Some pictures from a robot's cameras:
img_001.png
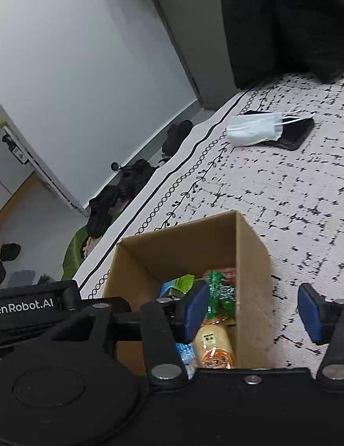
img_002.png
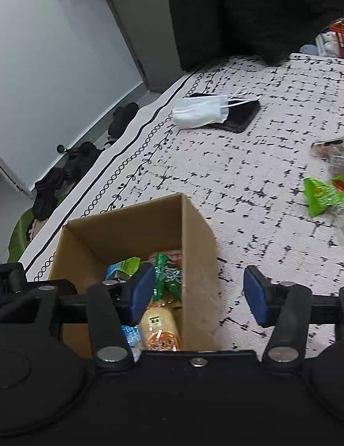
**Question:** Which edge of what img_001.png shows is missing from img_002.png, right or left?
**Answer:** left

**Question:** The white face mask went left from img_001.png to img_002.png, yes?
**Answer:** yes

